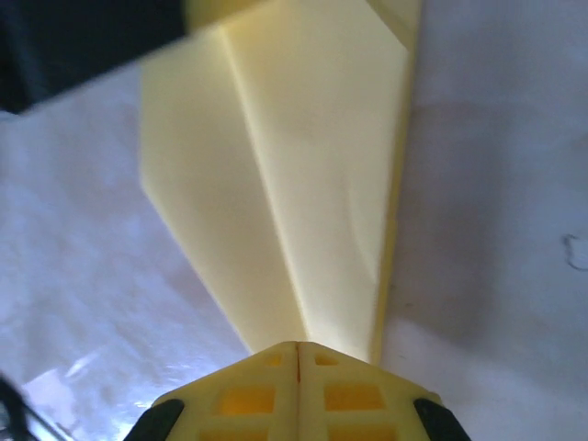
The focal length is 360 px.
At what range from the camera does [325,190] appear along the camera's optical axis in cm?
10.9

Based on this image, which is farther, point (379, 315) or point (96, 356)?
point (96, 356)

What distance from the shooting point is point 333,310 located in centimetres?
11.8

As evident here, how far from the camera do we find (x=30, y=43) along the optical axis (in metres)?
0.067

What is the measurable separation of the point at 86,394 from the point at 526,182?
0.263 metres

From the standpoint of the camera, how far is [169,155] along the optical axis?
5.45 inches

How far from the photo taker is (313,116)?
0.105 m

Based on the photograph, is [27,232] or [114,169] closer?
[114,169]

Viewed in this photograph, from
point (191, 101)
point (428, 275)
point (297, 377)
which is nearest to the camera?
point (297, 377)

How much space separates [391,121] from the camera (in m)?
0.094

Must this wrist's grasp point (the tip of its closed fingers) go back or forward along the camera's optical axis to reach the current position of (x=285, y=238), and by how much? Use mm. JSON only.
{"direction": "forward", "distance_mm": 27}

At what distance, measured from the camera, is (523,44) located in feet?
0.252

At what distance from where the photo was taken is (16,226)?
0.221m

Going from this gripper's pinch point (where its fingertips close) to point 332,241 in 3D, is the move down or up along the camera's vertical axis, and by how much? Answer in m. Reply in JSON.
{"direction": "up", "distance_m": 0.030}

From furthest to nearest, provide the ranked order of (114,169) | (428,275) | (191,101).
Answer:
(114,169)
(191,101)
(428,275)

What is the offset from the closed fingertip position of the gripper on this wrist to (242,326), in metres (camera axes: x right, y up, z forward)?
(-0.021, -0.005, 0.048)

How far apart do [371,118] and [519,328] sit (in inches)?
2.60

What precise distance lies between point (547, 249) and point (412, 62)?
5.5 centimetres

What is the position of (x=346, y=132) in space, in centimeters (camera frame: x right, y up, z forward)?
(1.5, 2.6, 10.1)

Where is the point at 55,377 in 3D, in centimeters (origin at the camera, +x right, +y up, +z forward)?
(-16.4, -10.5, 24.6)

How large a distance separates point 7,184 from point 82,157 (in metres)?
0.085

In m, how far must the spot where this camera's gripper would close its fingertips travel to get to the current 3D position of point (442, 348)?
0.042

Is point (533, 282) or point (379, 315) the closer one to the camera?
point (533, 282)

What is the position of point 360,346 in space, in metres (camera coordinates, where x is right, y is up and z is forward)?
(0.021, -0.039, 0.116)

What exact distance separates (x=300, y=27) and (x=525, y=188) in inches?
2.83

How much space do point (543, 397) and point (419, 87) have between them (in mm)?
85

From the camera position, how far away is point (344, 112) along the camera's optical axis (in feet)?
0.328
